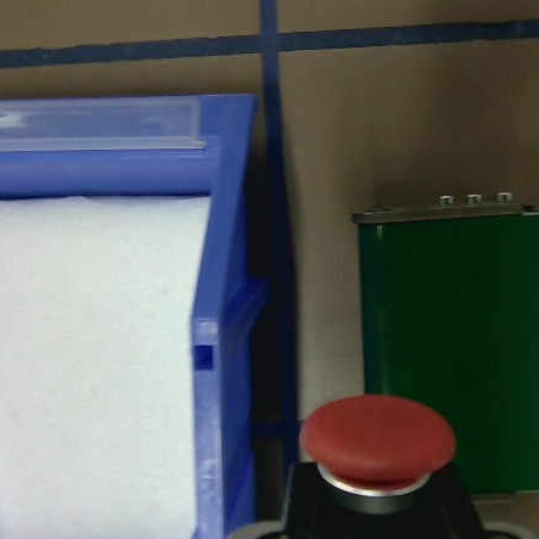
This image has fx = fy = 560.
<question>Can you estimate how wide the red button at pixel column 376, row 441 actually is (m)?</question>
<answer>Around 0.039 m across.</answer>
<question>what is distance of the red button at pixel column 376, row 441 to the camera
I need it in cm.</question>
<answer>14.0 cm, roughly.</answer>
